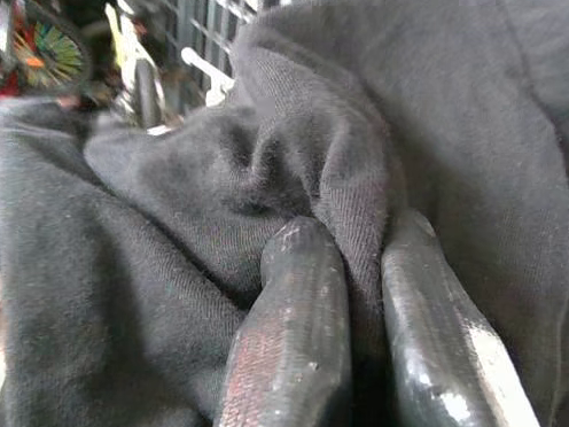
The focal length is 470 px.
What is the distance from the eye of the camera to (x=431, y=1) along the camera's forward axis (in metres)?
0.129

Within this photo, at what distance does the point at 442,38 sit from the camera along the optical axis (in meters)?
0.128

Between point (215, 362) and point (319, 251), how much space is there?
0.030m

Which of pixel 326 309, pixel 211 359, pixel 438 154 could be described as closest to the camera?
pixel 326 309

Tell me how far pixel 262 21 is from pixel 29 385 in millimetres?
99

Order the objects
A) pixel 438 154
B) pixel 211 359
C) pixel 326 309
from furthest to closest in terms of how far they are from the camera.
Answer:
pixel 438 154
pixel 211 359
pixel 326 309

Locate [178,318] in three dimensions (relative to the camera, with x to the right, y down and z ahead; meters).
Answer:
(-0.020, 0.020, 0.092)

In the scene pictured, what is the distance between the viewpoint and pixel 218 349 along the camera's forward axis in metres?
0.086

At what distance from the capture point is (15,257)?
9.6cm

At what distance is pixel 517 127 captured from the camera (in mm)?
112

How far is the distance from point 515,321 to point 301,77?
70 millimetres

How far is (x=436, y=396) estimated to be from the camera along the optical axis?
53 mm

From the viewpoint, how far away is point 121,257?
0.333 ft

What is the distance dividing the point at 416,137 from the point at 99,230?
0.078 metres

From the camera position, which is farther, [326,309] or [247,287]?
[247,287]

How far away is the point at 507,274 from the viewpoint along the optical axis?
0.099m

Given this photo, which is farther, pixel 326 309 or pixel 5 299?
pixel 5 299

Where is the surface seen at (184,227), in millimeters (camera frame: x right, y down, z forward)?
(-22, 3, 104)

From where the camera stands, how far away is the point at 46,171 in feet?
0.369

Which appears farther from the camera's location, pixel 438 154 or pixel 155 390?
pixel 438 154

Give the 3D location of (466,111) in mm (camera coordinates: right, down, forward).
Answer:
(47, -26, 118)

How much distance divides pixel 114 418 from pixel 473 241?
79mm
